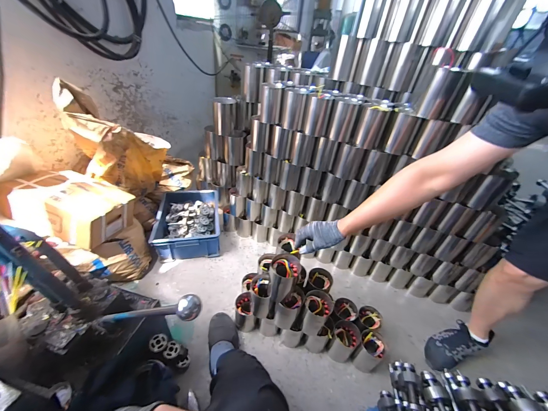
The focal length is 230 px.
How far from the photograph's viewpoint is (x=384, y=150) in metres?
0.820

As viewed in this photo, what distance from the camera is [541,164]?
1.065 m

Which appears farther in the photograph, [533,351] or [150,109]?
[150,109]

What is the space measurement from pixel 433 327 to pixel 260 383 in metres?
0.969

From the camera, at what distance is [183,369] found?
0.769 metres

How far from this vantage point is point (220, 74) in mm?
2043

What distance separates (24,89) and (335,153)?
3.853ft

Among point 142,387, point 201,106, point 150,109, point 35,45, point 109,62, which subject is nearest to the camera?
point 142,387

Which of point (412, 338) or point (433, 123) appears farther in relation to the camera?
point (412, 338)

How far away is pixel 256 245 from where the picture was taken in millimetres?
1255

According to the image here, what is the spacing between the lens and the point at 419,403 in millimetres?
520

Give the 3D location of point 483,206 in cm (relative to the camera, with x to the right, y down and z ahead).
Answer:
(72.1, 0.5, 80.1)

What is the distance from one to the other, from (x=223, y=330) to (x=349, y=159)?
768mm

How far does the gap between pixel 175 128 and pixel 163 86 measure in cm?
30.0

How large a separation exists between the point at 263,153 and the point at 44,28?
923mm

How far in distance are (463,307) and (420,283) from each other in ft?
0.643

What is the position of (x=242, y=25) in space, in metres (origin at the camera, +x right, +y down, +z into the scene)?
(-0.257, -1.490, 1.927)

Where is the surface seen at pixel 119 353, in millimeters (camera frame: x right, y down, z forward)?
(-377, 361, 567)

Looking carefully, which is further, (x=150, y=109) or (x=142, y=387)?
(x=150, y=109)

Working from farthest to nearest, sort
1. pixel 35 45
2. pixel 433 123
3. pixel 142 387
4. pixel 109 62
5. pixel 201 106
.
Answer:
pixel 201 106 → pixel 109 62 → pixel 35 45 → pixel 433 123 → pixel 142 387

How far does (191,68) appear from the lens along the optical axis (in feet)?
5.684

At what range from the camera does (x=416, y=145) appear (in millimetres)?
772

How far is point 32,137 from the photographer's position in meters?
0.920
